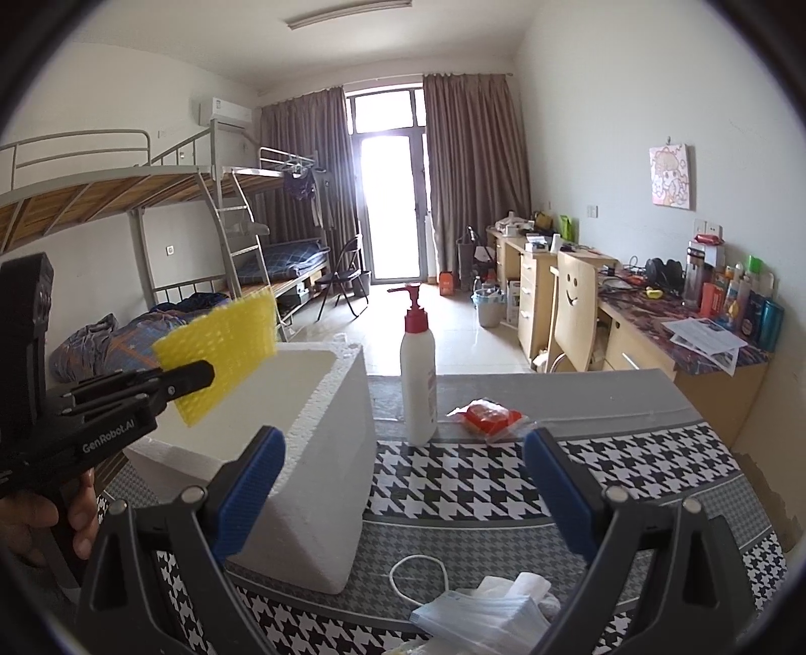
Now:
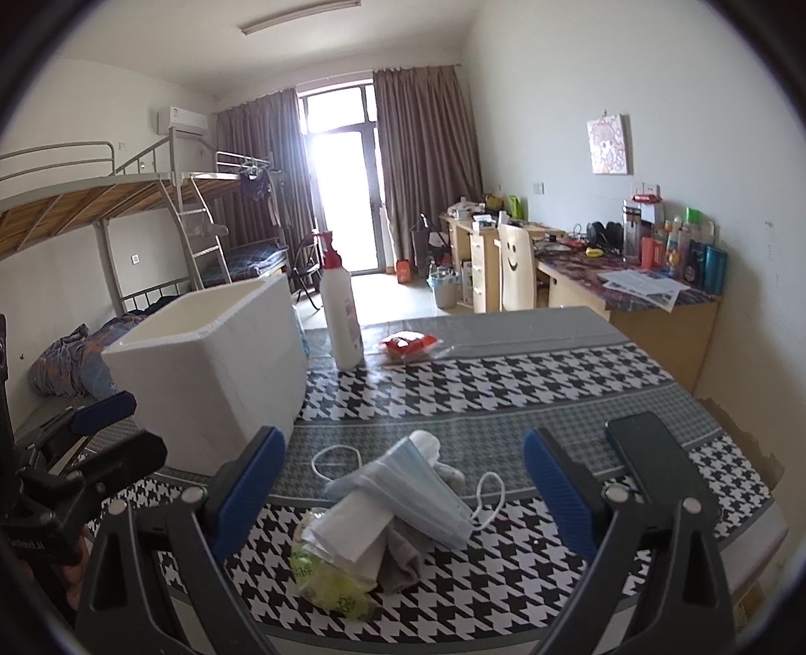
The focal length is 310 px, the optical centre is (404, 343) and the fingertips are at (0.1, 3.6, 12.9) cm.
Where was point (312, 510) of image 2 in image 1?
[393, 633]
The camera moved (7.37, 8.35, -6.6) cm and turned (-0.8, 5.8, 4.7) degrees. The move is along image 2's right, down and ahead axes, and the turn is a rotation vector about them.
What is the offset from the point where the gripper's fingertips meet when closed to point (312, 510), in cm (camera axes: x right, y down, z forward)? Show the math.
Same point in image 1: (393, 633)
Lens distortion: too large to triangulate
Depth ~ 21.1 cm
Right of the camera ~ -7.3 cm
Down from the camera ~ 13.1 cm
From the fingertips = (right, down, depth) - fingertips = (-7.3, 13.1, 21.1) - (0.1, 3.6, 12.9) = (-7.4, 9.5, 8.2) cm
Between the fingers? no
